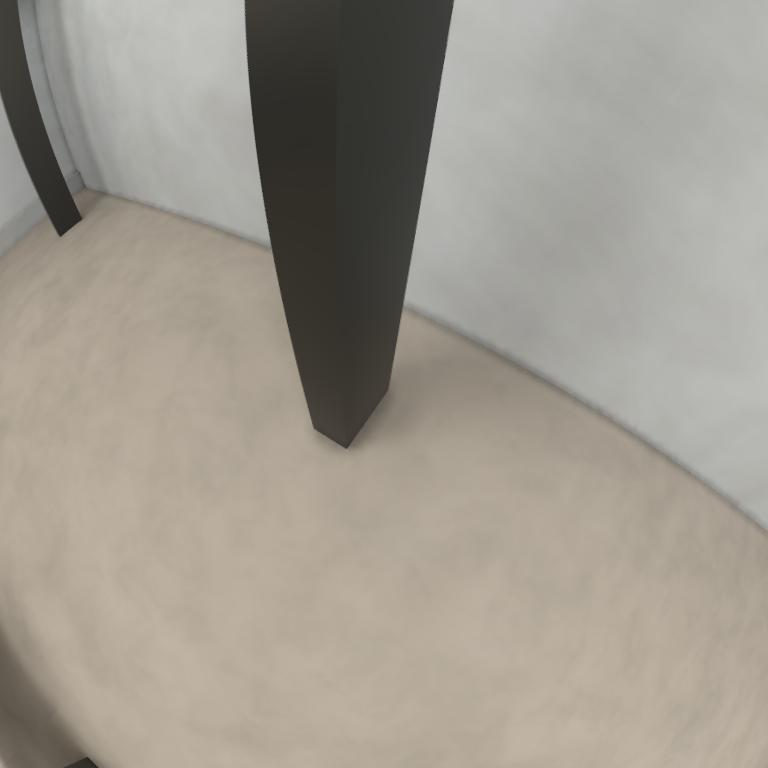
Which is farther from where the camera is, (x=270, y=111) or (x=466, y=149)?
(x=466, y=149)

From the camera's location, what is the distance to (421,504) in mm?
735

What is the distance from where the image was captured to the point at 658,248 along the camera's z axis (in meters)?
0.482

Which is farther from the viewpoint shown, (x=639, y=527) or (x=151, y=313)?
(x=151, y=313)

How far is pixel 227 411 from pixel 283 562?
0.414 m

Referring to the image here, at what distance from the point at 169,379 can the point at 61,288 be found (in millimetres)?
1075

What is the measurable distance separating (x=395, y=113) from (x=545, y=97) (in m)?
0.416

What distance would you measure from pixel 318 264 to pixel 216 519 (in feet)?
2.103

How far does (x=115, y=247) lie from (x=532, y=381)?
1948 mm

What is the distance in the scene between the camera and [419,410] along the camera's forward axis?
2.833 ft

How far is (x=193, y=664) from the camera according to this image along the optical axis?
0.472m

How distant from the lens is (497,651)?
0.552m

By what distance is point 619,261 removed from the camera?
0.563 meters

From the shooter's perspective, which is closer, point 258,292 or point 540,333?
point 540,333

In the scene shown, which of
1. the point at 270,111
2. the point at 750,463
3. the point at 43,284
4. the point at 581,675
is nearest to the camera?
the point at 270,111

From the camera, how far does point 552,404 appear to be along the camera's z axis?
90.5 centimetres

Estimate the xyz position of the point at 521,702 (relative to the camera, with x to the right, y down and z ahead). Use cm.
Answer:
(32.2, 74.5, 47.3)

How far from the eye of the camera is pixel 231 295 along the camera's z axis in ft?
3.395

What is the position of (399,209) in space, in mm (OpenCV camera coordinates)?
(20, -222, 384)

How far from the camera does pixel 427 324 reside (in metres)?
1.022

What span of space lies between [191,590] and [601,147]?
1.256 metres

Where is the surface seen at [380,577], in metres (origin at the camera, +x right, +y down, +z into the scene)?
(-0.008, 0.421, 0.641)

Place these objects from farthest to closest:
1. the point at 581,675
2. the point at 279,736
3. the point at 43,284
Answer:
the point at 43,284 > the point at 581,675 > the point at 279,736
